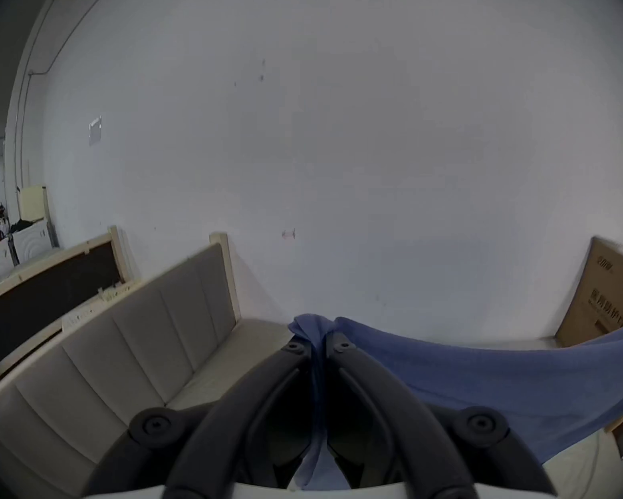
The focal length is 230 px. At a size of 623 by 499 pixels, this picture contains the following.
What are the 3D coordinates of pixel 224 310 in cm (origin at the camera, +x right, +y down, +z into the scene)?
(-33.6, 23.6, 81.6)

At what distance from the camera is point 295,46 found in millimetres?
527

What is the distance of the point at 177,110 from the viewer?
70.3cm

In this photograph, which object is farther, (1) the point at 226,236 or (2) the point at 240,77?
(1) the point at 226,236

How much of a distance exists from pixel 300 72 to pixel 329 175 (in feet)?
1.132

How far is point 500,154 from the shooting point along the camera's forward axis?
485 millimetres

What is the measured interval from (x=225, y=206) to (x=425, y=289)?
76.9 centimetres

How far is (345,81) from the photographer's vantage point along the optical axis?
0.542 m

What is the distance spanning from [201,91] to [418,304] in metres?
1.120

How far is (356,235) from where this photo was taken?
70.3cm

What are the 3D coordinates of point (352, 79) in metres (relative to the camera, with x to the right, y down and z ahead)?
(0.117, -0.496, 0.534)

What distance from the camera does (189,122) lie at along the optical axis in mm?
709

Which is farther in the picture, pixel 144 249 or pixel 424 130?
pixel 144 249

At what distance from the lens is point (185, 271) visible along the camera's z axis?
62.7 cm

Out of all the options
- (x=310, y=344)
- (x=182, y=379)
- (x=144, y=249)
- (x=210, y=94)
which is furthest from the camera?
(x=144, y=249)

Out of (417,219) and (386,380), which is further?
(417,219)

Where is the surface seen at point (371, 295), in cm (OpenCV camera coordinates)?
(20.8, 16.0, 76.2)

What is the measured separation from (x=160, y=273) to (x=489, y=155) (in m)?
1.017

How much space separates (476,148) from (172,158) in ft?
3.619

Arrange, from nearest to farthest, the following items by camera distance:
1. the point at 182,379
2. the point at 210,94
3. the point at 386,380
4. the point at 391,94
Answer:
the point at 386,380 < the point at 391,94 < the point at 182,379 < the point at 210,94

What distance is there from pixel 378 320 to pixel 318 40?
978 millimetres

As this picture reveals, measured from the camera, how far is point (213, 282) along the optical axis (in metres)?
0.756

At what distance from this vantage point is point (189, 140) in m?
0.735
